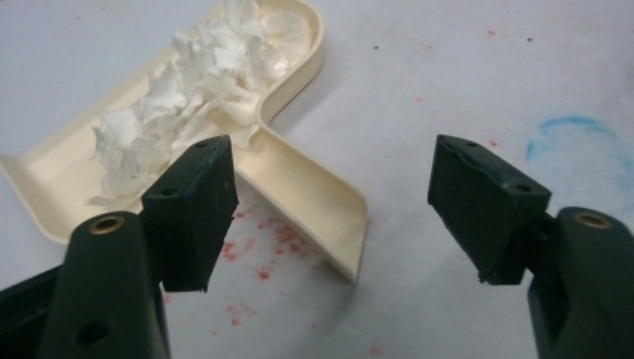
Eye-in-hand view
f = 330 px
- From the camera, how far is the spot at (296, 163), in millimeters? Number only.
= 160
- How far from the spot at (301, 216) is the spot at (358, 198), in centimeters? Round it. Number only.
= 3
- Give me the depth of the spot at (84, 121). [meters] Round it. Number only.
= 0.19
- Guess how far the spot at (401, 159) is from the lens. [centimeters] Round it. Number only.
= 15
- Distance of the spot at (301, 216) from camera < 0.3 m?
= yes
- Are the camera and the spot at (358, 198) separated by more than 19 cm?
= no
